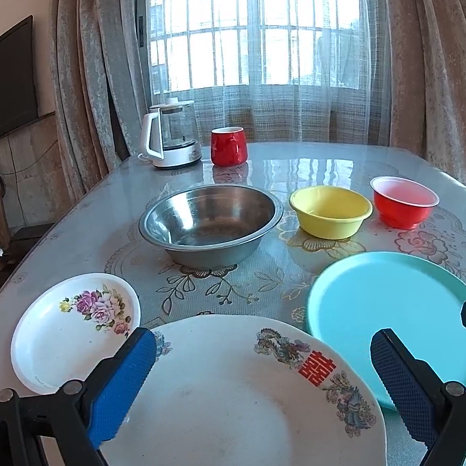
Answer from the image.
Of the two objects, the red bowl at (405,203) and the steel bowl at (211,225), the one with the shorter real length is the red bowl.
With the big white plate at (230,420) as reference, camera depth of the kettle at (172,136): farther.
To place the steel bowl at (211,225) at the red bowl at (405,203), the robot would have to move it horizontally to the right in the image.
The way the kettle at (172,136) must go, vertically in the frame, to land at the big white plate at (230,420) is down.
